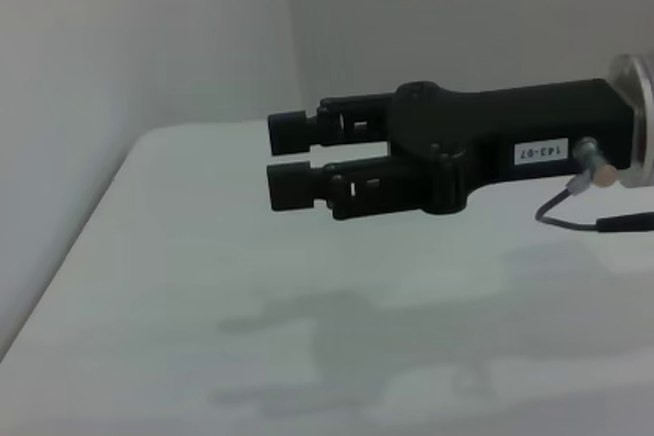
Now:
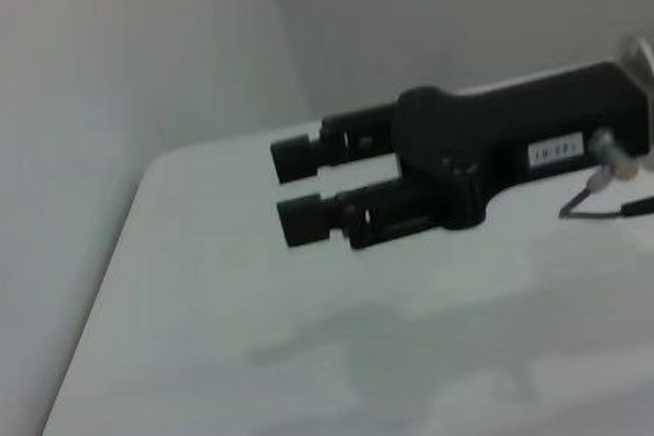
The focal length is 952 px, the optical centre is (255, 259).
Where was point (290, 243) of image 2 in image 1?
[274, 208]
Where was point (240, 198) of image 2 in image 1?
[227, 177]
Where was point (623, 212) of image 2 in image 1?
[598, 227]
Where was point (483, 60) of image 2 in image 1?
hidden
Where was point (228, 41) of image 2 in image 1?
[235, 30]
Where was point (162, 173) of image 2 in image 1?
[153, 144]
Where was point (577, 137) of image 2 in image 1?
[563, 142]
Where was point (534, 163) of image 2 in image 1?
[518, 162]
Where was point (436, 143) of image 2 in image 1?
[428, 130]
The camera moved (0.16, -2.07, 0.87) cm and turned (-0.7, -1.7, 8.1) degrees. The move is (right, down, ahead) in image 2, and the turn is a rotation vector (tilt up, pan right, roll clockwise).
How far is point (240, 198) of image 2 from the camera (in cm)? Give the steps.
Same point in image 1: (227, 177)
Lens distortion: small
Corrected for the turn = (227, 177) rotated by (0.7, 1.7, -8.1) degrees = (243, 168)
Disparity in y = 168 - 198 = -30 px
Pixels from centre = 168 - 259 = -91 px
Depth = (focal length × move down - pixels from centre × move ahead) / disparity = (952 × (-2.07) - (-91) × 0.87) / (-30) = (-1970.64 - (-79.17)) / (-30) = -1891.47 / (-30) = 63.0 cm
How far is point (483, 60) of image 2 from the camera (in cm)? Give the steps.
Same point in image 1: hidden, so can't triangulate
Estimated depth ≈ 101.7 cm
